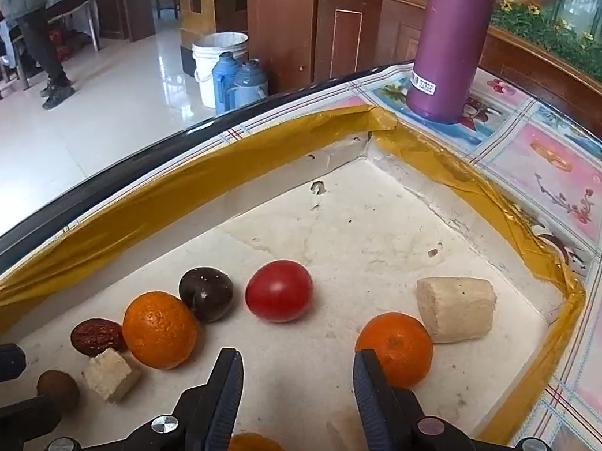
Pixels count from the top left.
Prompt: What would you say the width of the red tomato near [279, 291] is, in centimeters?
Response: 3.2 centimeters

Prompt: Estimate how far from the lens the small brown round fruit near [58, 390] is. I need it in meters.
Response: 0.131 meters

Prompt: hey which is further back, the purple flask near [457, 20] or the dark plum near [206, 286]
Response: The purple flask

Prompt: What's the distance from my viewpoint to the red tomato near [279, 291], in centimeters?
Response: 16.1 centimeters

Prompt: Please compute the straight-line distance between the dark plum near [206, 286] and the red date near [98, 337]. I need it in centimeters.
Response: 6.1 centimeters

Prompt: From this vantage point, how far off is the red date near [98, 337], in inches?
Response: 6.0 inches

